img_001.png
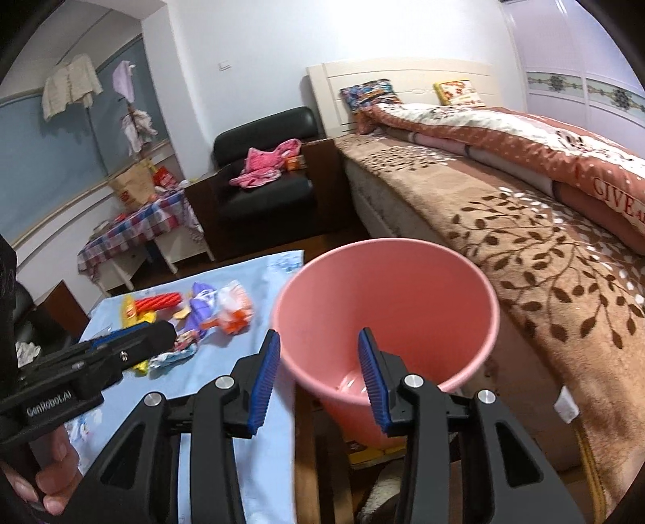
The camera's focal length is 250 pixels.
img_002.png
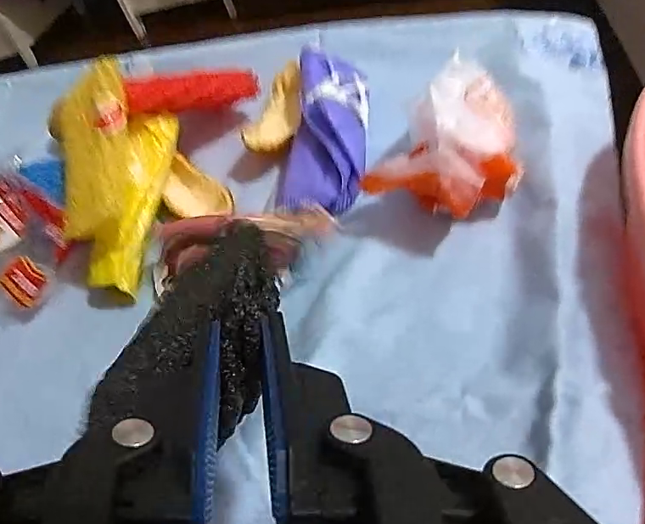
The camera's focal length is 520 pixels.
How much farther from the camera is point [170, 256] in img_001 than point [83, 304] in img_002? 51.4in
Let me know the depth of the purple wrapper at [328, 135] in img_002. About 9.3in
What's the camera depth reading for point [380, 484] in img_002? About 2.9in
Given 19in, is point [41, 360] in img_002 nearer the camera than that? Yes
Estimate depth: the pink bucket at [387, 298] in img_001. About 13.5in
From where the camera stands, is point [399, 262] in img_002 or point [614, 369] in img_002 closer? Point [614, 369] in img_002
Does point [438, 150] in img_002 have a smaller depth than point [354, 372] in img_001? Yes
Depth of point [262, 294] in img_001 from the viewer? About 12.9in
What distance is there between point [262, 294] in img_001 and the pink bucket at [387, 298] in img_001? About 6.9in
